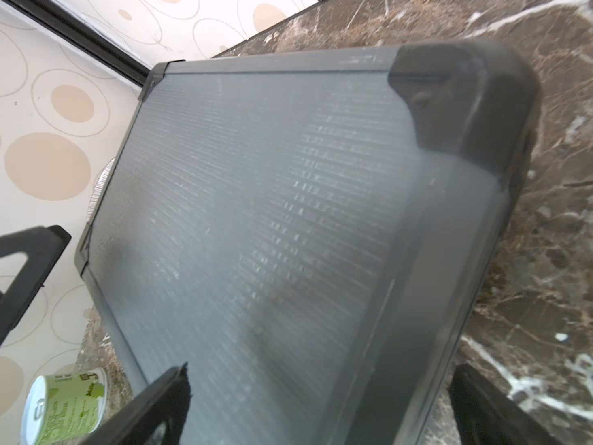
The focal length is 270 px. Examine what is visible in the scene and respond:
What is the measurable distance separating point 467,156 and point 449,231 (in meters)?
0.022

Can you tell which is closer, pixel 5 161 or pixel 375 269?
pixel 375 269

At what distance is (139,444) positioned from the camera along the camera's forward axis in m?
0.074

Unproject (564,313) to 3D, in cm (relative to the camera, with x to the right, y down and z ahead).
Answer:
(13.6, 4.3, 12.6)

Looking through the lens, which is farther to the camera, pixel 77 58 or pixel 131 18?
pixel 77 58

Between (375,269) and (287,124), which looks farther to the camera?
(287,124)

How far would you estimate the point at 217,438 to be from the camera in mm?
113

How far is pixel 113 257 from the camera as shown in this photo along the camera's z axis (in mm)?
227

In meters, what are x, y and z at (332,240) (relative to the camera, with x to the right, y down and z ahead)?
(0.014, 0.006, 0.103)

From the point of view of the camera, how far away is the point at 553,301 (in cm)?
12.9

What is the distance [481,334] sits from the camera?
144 millimetres

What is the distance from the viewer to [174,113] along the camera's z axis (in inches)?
9.03

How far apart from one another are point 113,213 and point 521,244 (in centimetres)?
31.1

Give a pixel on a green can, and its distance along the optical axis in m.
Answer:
(63, 405), 0.354 m

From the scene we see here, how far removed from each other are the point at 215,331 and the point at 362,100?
4.55 inches

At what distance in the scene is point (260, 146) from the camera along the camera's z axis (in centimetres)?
14.5

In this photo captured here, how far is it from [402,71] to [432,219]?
0.185 ft

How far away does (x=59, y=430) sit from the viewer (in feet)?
1.154
